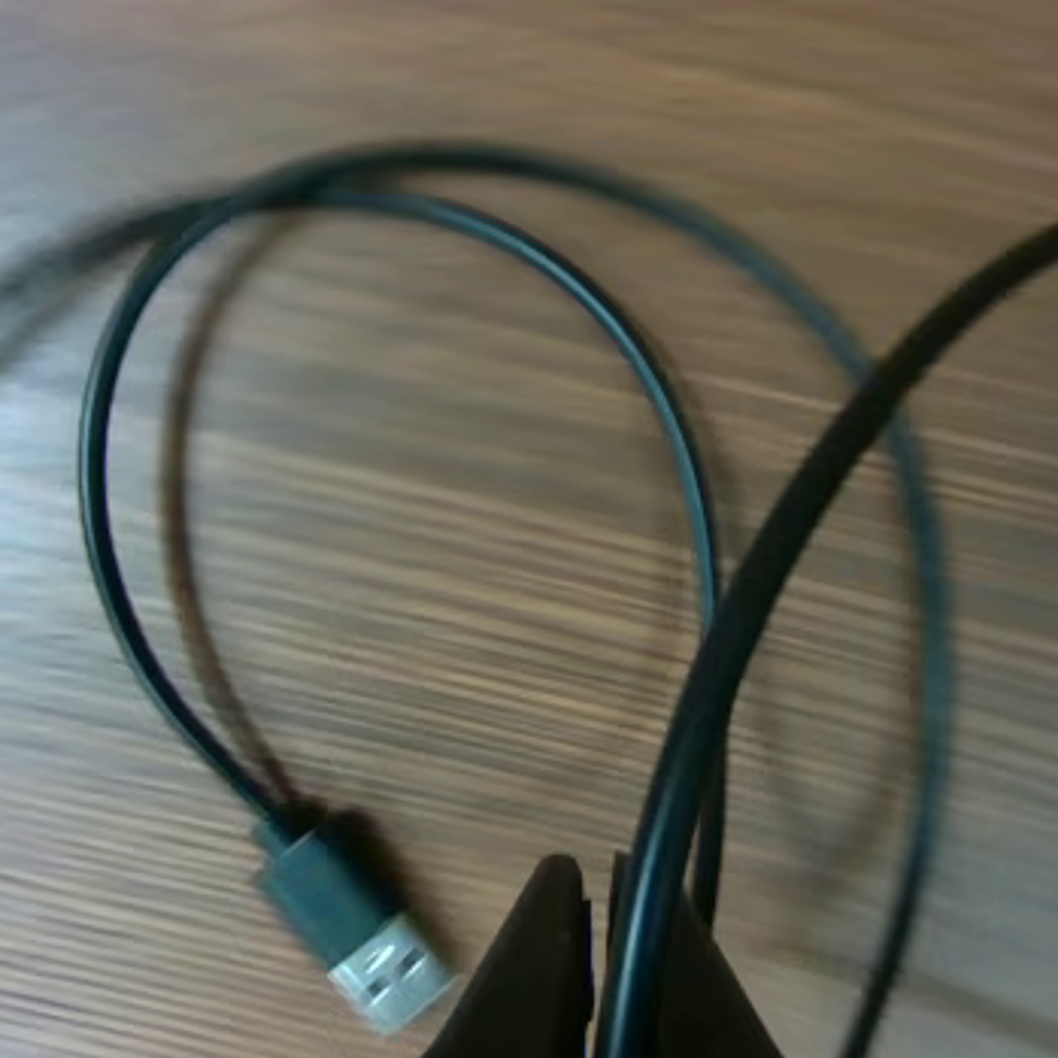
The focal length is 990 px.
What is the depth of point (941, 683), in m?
0.146
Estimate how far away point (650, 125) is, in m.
0.146
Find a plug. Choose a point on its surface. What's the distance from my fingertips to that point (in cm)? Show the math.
Where the fingertips would meet: pixel (607, 903), depth: about 9.5 cm
Plug: pixel (338, 904), depth: about 13.7 cm
Ahead = object depth - fingertip depth = 13.7 - 9.5 = 4.2 cm
Right of the fingertips: about -3.8 cm
Down from the fingertips: about 1.6 cm
Distance = sqrt(ahead^2 + right^2 + down^2) = sqrt(4.2^2 + (-3.8)^2 + 1.6^2) = 5.9 cm
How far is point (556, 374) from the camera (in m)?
0.145
